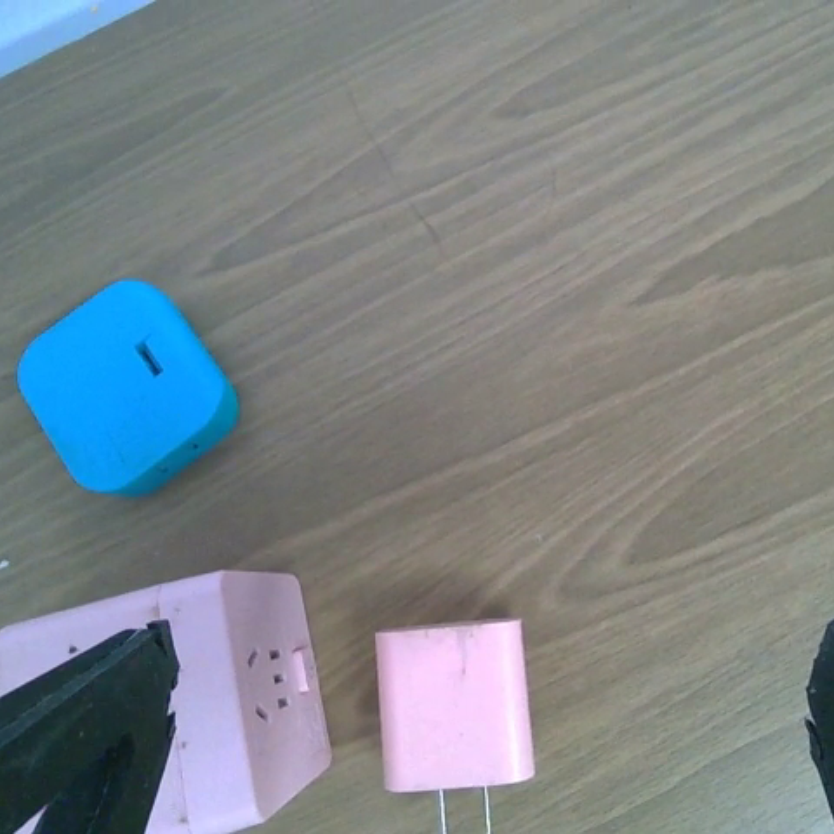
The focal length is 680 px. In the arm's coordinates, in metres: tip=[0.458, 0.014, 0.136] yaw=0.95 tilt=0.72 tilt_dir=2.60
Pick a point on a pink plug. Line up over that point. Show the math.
Pink plug: pixel (454, 695)
Spot straight below the gripper: (516, 640)
Offset right in the image ≈ -0.017 m
Offset up in the image ≈ -0.014 m
Image right, in the arm's axes = (cos(yaw), sin(yaw)) = (cos(0.95), sin(0.95)) = (0.582, 0.813)
Image up, in the arm's axes = (-sin(yaw), cos(yaw)) = (-0.813, 0.582)
Move = offset right · image right + offset up · image up = -0.017 · (0.582, 0.813) + (-0.014) · (-0.813, 0.582) = (0.001, -0.022) m
Target = tip + move = (0.458, 0.014) + (0.001, -0.022) = (0.459, -0.008) m
Distance to move = √(0.001² + (-0.022)²) = 0.022 m
Lined up to begin with (within 0.02 m)? 0.022 ≥ 0.02, so no
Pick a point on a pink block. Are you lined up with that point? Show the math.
Pink block: pixel (249, 747)
Spot straight below the gripper: (516, 640)
Offset right in the image ≈ -0.062 m
Offset up in the image ≈ -0.022 m
Image right, in the arm's axes = (cos(yaw), sin(yaw)) = (cos(0.95), sin(0.95)) = (0.582, 0.813)
Image up, in the arm's axes = (-sin(yaw), cos(yaw)) = (-0.813, 0.582)
Move = offset right · image right + offset up · image up = -0.062 · (0.582, 0.813) + (-0.022) · (-0.813, 0.582) = (-0.018, -0.063) m
Target = tip + move = (0.458, 0.014) + (-0.018, -0.063) = (0.440, -0.049) m
Distance to move = √((-0.018)² + (-0.063)²) = 0.066 m
Lined up (within 0.02 m)? 0.066 ≥ 0.02, so no
